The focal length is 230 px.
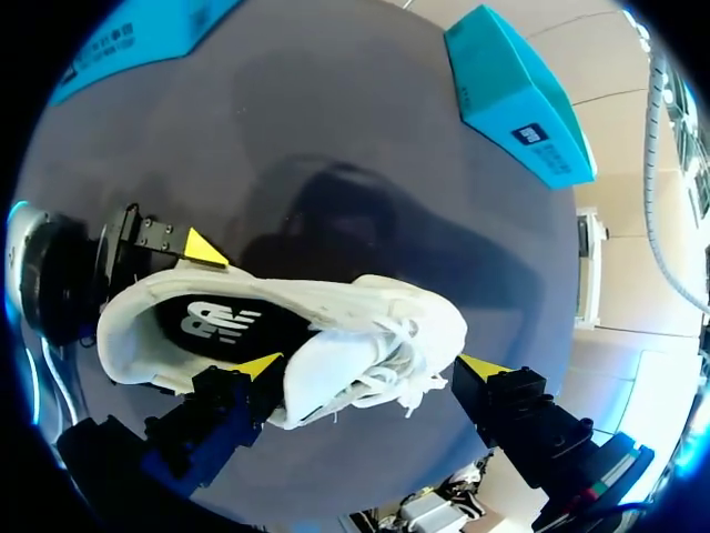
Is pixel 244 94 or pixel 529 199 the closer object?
pixel 244 94

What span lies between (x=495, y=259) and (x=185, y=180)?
40.0 centimetres

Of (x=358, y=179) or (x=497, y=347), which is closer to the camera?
(x=358, y=179)

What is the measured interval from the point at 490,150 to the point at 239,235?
15.39 inches

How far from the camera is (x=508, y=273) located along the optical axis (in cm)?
33.8

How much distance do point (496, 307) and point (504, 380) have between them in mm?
290

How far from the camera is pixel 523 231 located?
36.1 cm

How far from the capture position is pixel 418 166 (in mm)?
254

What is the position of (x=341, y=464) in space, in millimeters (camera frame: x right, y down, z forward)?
(-37, 242, 221)

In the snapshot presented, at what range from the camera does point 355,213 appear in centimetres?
22.2

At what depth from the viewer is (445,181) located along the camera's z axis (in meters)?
0.272

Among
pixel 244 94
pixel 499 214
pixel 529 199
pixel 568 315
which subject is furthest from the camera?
pixel 568 315

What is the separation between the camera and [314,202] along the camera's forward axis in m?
0.204

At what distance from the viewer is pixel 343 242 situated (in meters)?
0.218

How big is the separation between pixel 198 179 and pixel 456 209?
0.966 feet

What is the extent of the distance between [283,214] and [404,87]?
0.244m

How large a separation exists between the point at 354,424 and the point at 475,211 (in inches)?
12.47

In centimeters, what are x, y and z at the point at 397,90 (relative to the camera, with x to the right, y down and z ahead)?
(3.6, -24.3, 24.0)

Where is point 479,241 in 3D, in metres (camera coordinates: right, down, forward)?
(0.154, -0.045, 0.302)

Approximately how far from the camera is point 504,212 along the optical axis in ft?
1.086

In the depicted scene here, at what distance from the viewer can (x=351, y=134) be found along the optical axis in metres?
0.216

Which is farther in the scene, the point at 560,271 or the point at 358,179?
the point at 560,271

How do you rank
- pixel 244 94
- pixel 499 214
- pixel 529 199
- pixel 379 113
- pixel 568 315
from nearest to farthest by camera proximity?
pixel 244 94, pixel 379 113, pixel 499 214, pixel 529 199, pixel 568 315
